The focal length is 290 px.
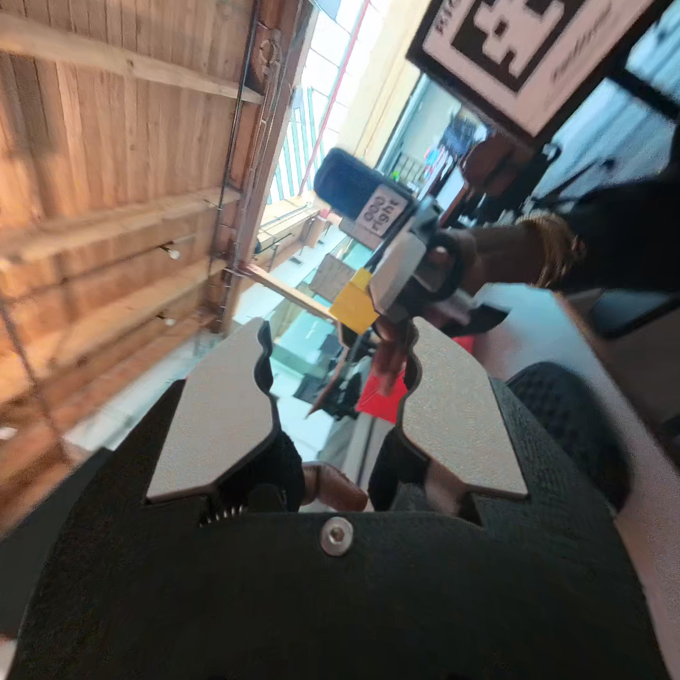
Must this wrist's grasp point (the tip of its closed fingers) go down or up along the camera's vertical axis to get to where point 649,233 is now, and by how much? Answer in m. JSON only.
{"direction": "up", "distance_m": 0.085}

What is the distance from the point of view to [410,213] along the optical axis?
0.712 feet

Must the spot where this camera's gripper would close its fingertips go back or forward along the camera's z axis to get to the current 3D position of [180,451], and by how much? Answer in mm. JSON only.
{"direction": "back", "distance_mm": 76}

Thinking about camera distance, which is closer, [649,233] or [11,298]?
[649,233]

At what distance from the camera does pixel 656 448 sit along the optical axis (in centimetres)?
20.6

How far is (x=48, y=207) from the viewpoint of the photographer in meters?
2.322

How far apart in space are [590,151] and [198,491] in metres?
2.969

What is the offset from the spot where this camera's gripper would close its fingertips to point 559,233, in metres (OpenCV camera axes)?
(0.208, -0.091, 0.126)

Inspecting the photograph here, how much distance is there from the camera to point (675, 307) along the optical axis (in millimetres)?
318

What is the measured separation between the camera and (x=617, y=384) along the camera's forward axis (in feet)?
0.845

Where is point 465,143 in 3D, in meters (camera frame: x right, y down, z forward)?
(1.607, -2.510, 3.653)

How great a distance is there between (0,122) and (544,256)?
10.224 ft

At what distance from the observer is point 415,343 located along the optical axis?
0.106 meters

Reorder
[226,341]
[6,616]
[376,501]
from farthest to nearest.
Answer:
[6,616], [376,501], [226,341]

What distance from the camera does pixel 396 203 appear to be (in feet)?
0.816

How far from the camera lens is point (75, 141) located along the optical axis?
7.381 ft

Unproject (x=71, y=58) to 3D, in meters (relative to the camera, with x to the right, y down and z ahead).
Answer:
(-1.645, -1.725, 1.749)

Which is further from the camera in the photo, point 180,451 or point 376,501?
point 376,501

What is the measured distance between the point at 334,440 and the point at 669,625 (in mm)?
4973

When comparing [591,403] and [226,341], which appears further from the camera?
[591,403]

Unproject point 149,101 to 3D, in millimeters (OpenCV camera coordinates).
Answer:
(-1742, -2190, 2616)

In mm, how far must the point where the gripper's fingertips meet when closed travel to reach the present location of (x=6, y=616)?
752

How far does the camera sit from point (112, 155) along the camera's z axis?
2576mm

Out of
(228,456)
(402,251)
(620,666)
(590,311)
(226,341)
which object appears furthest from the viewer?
(590,311)

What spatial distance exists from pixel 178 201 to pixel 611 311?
4164 millimetres

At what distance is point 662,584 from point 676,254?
0.842ft

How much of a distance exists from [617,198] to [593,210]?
0.75 inches
